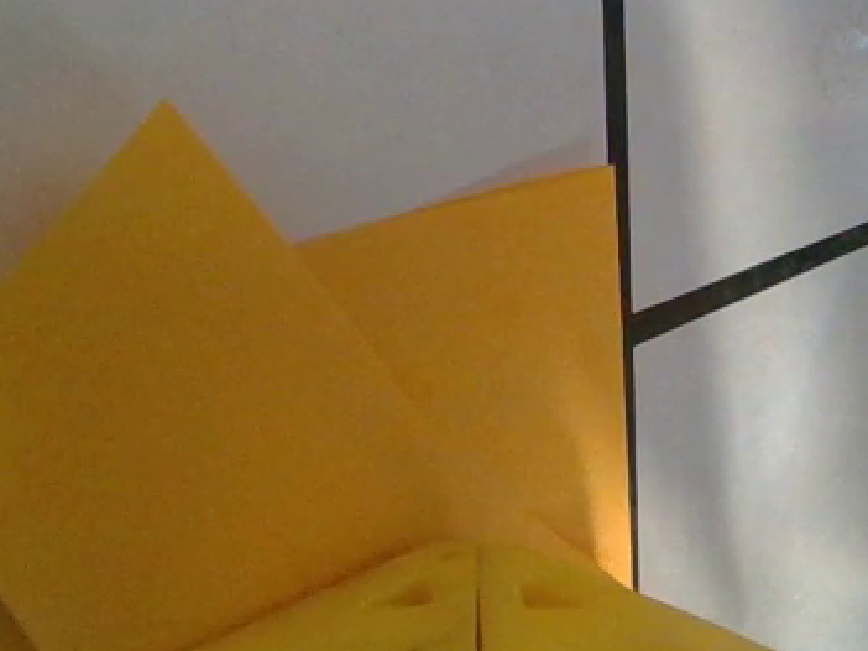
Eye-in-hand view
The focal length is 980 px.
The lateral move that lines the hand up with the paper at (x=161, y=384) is 0.9 inches to the left.
